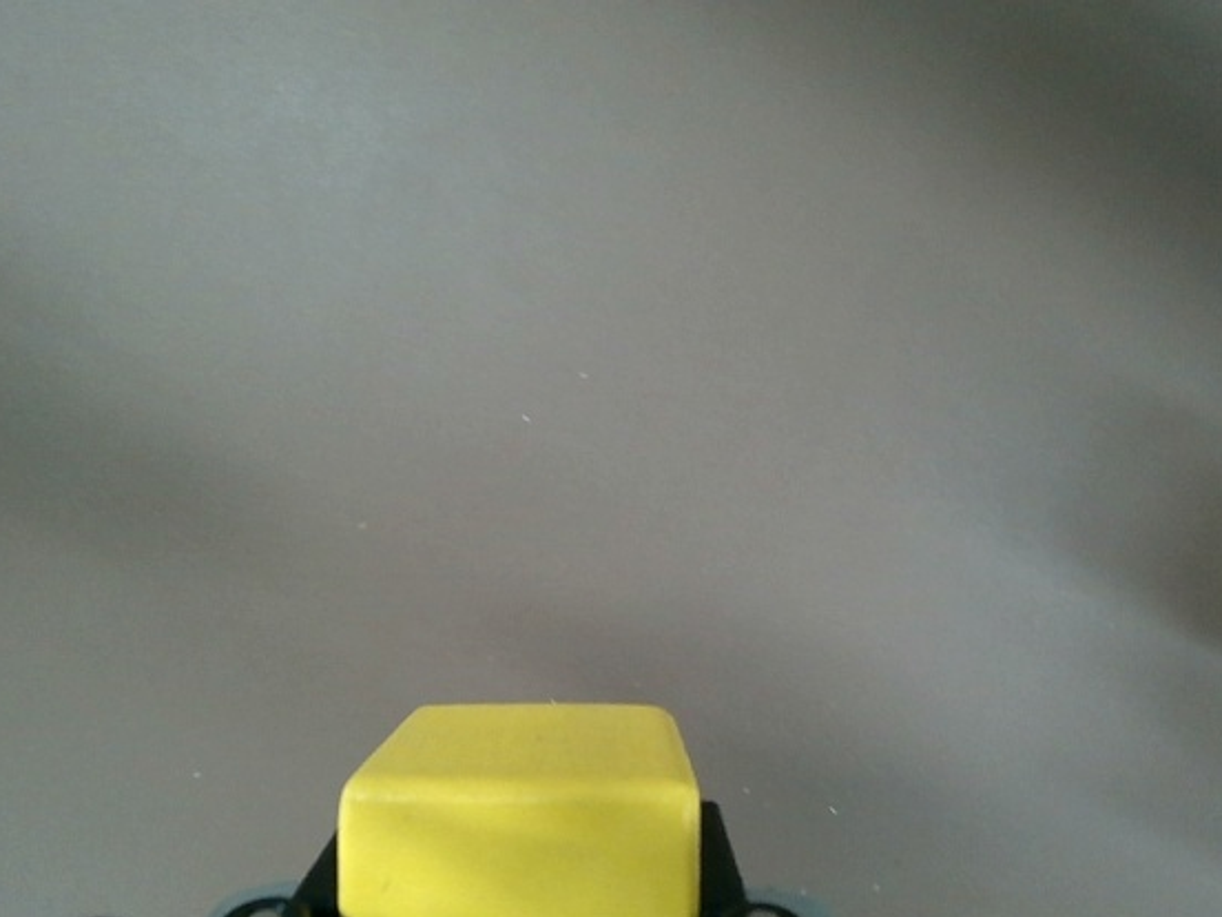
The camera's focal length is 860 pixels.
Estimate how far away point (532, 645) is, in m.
0.425
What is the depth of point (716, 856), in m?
0.132
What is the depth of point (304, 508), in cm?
41.3
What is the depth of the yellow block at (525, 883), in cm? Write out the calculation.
True span ≈ 4.8 cm
Opposite edges: (339, 883), (696, 883)
Span in pixels = 696 - 339 = 357 px
Depth = focal length × true span / span in pixels = 860 × 4.8 / 357 = 11.6 cm
